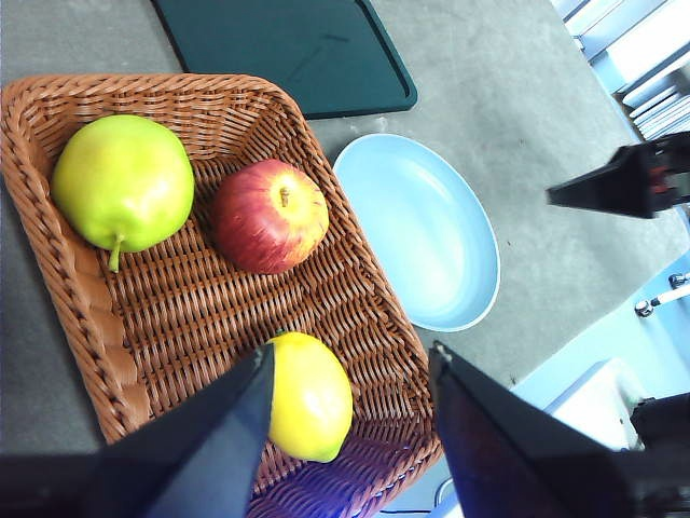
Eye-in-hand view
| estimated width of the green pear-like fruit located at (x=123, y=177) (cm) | 7.5 |
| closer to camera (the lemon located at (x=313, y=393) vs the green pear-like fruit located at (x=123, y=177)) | lemon |
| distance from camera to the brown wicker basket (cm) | 29.8 |
